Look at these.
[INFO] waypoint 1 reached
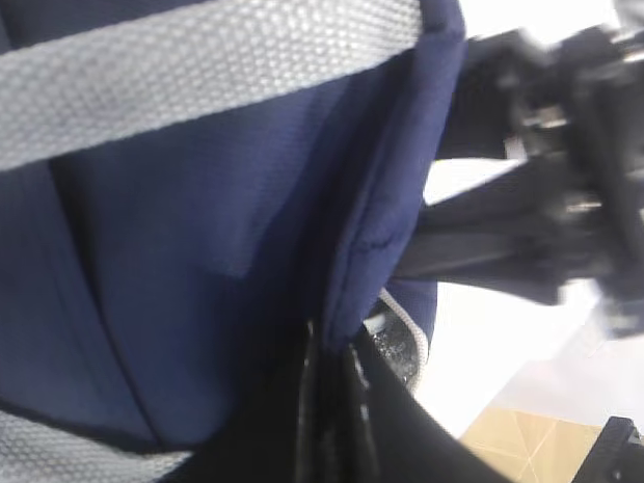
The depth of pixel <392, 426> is 7.7 cm.
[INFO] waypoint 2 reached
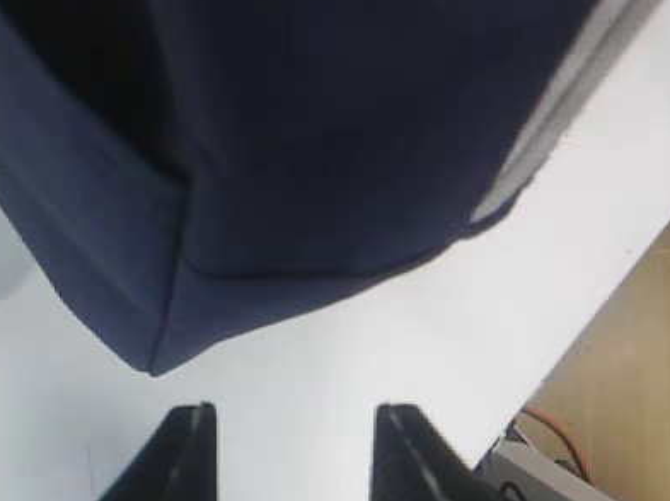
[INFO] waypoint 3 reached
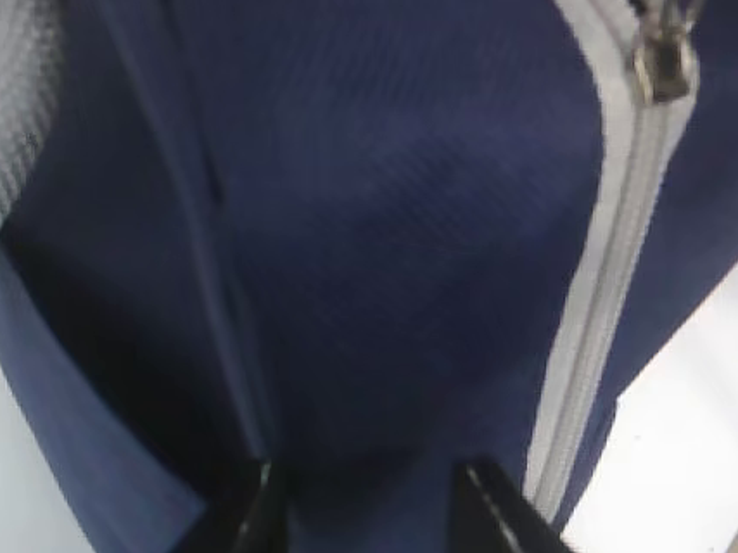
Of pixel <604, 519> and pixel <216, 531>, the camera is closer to pixel <216, 531>.
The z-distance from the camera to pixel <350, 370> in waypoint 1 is 9.4 cm.
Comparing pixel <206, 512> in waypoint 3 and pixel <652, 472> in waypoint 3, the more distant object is pixel <652, 472> in waypoint 3.
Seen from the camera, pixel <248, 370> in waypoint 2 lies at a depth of 28.8 cm.
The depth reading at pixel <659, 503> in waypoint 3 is 35.4 cm.
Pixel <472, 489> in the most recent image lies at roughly 10.5 cm from the camera.
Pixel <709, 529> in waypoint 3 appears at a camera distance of 35.7 cm.
